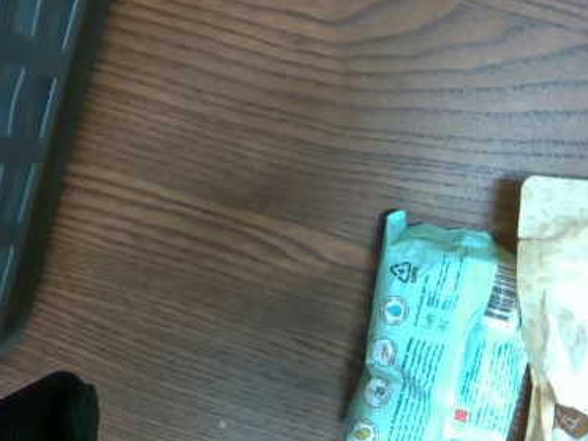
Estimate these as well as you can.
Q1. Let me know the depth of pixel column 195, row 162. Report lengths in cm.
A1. about 25.8cm

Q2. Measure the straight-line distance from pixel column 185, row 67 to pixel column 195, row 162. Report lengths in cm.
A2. about 4.6cm

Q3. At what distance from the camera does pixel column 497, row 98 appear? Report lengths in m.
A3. about 0.233m

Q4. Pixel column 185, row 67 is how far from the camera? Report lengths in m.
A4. about 0.254m

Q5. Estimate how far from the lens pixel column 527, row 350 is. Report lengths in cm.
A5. about 21.5cm

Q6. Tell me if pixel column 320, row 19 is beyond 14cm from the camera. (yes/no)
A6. yes

